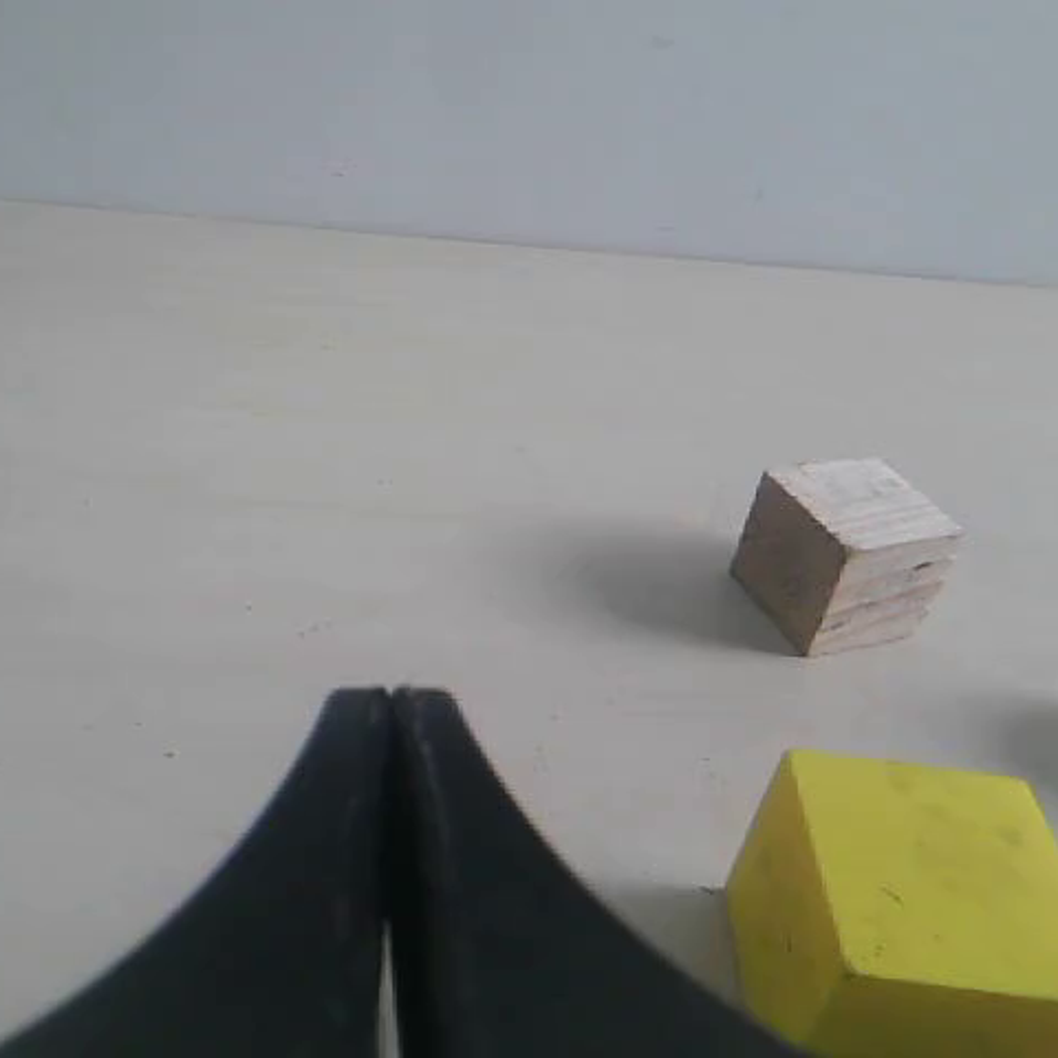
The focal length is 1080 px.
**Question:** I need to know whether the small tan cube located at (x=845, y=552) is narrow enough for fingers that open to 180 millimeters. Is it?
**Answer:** Yes.

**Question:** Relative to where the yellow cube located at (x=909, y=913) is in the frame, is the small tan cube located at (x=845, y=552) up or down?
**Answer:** Up.

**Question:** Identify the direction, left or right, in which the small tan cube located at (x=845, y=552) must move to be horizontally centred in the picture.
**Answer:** Left.

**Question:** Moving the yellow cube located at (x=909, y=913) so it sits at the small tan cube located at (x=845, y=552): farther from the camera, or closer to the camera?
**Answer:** Farther.

